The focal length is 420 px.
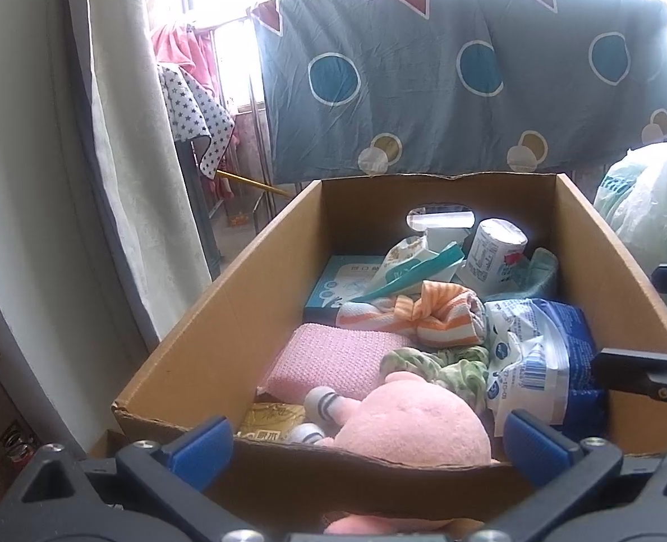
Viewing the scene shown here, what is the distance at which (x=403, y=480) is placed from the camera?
14.0cm

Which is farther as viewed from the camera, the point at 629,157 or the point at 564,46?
the point at 564,46

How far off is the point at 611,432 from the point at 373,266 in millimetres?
297

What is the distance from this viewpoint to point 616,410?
21.2 cm

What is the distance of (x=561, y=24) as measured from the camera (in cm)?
122.0

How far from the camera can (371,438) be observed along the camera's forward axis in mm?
187

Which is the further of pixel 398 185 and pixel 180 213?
pixel 180 213

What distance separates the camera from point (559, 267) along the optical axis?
37.9cm

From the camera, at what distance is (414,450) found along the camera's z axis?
0.179 m

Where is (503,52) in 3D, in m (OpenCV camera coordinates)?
(0.614, -0.845, 1.340)

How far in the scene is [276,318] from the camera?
35.5 cm

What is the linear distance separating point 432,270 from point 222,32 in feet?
5.852

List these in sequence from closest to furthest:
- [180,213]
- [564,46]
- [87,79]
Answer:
[87,79], [180,213], [564,46]

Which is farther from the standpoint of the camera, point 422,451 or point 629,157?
point 629,157

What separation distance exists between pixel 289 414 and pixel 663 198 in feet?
1.164

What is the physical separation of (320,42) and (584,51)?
1023 mm

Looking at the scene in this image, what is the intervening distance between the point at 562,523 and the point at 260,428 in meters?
0.244

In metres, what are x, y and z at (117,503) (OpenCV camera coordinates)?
(-0.051, 0.051, 0.076)

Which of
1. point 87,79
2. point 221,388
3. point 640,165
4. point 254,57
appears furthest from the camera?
point 254,57

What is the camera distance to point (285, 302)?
1.225ft

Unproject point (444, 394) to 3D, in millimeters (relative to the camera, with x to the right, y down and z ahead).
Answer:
(61, 67, 219)

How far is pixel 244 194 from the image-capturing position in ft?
5.915

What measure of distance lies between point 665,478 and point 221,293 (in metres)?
0.264
